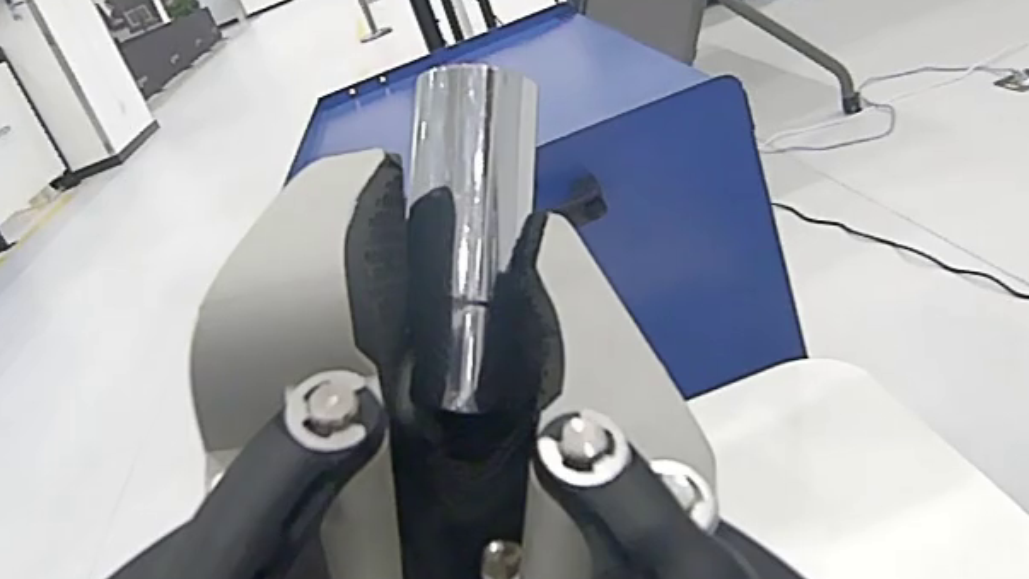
Let me know whether the chrome cylinder exceeds 0.03 meters in width.
Nope.

What is the length of the chrome cylinder at its widest or tallest, whichever is longer?
0.052 meters.

How far is the blue cabinet near column 616, row 176 to the chrome cylinder near column 468, row 224?
0.536 meters.

depth from camera for the blue cabinet
0.641 meters.

